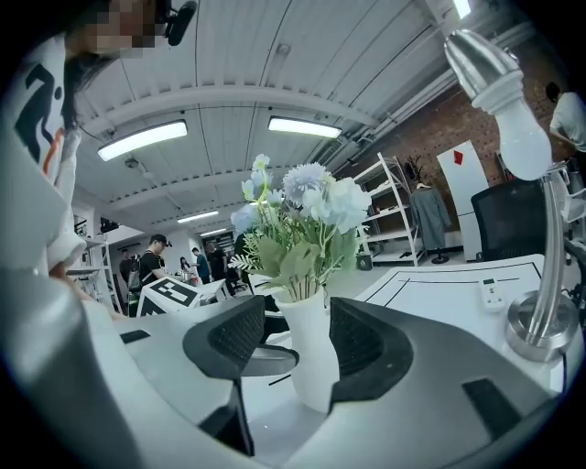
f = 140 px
measured depth of point 374,271: 2.35 m.
depth reading for point 363,145: 2.58 m.
point 359,146 range from camera: 2.58 m.
measured distance point 363,145 to point 374,271: 2.66 m.
viewer distance to point 263,153: 2.52 m.
measured depth of point 208,185: 2.71 m.
point 217,179 vs point 300,178 farther: Point 217,179.
3D dist point 300,178 to point 359,146: 3.30 m.
